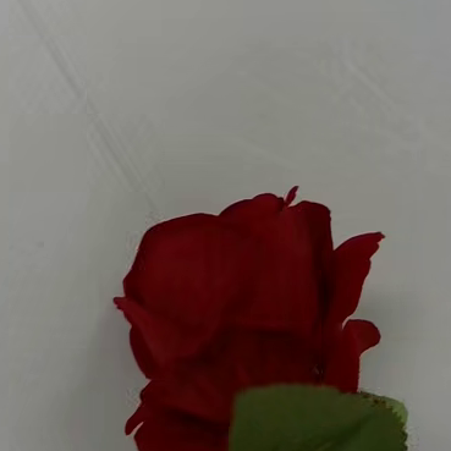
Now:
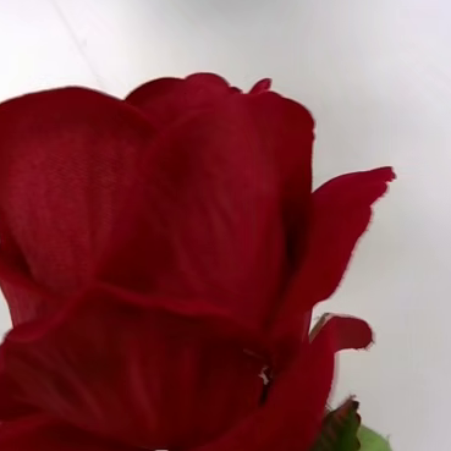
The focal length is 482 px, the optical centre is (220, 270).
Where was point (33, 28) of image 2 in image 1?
out of view
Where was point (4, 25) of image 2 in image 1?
out of view
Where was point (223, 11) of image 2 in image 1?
out of view
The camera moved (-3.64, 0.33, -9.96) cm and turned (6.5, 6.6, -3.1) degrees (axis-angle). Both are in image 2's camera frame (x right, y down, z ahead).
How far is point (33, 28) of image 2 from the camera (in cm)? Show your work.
Same point in image 1: out of view, so can't triangulate
Estimated depth ≈ 31.3 cm
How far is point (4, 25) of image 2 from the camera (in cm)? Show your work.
Same point in image 1: out of view, so can't triangulate
Estimated depth ≈ 30.8 cm
